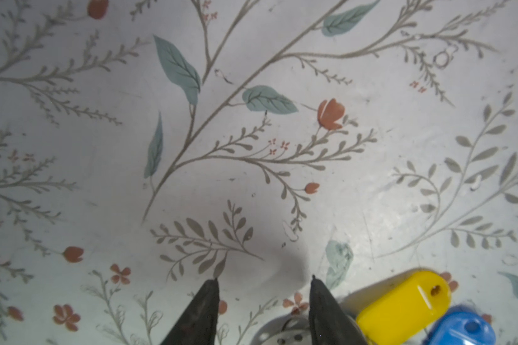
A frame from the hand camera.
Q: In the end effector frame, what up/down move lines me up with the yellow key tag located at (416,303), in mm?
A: Looks like 8 millimetres down.
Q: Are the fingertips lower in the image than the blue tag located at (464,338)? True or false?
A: False.
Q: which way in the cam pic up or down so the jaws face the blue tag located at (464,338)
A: Down, in its own frame.
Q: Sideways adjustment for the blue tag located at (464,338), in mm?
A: Approximately 98 millimetres to the right.
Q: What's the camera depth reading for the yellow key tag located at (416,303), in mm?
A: Approximately 98 millimetres.
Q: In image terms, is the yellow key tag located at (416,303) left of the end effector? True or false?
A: False.
